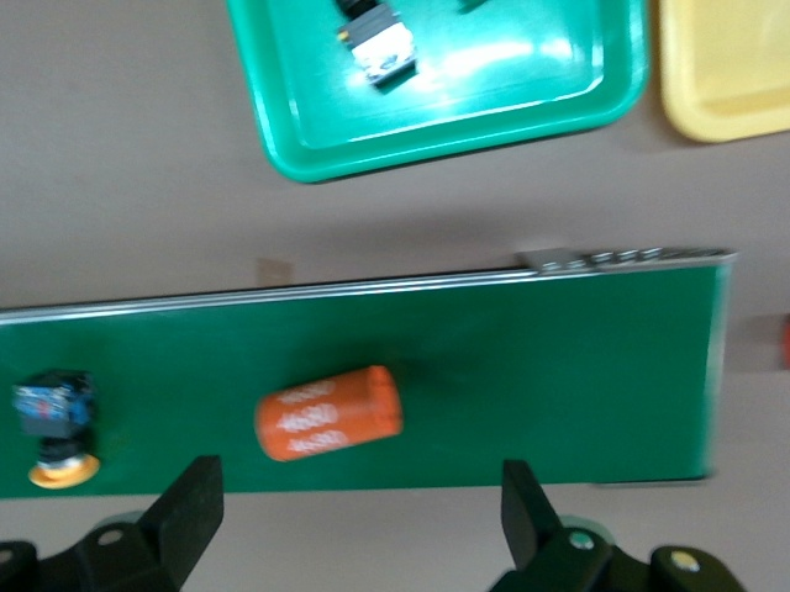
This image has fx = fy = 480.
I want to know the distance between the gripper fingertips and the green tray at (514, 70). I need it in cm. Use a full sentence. Right now, the green tray at (514, 70) is 27.9 centimetres from the gripper tips.
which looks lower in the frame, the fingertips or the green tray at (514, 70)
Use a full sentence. The fingertips are lower in the frame.
